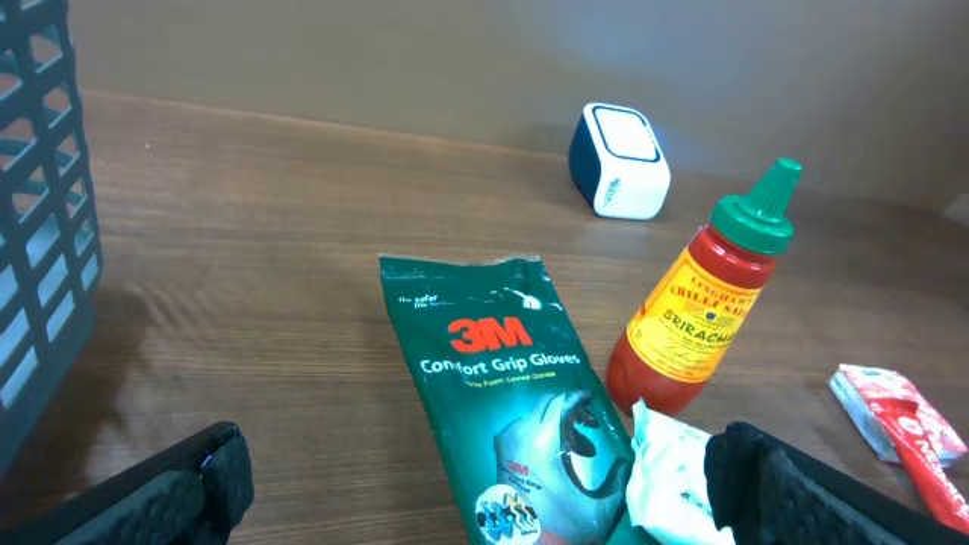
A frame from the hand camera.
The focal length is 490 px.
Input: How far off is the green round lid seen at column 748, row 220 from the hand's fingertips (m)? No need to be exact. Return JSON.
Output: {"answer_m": 0.22}
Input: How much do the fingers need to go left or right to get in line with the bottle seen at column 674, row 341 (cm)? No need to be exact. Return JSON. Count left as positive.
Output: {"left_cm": -11}
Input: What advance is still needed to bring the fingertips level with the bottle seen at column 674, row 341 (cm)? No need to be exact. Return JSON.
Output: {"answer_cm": 18}
